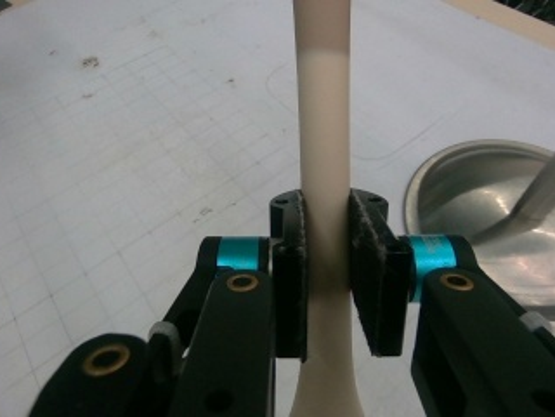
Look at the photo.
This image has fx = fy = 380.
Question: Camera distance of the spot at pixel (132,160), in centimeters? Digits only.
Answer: 30.7

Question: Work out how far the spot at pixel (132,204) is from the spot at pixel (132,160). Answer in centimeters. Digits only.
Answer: 4.4

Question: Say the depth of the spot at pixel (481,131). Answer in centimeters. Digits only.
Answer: 29.5

